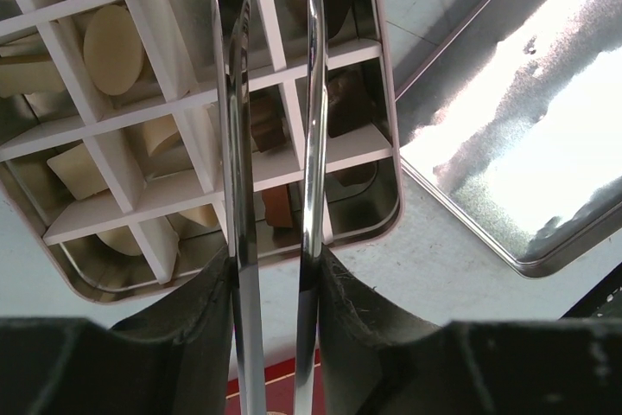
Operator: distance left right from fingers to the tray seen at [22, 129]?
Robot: Should be 130 millimeters left.
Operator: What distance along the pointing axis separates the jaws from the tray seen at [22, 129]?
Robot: Approx. 69 millimeters.
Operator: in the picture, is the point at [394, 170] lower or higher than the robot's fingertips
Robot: In the picture, the point at [394, 170] appears higher than the robot's fingertips.
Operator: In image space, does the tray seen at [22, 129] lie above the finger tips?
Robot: Yes.
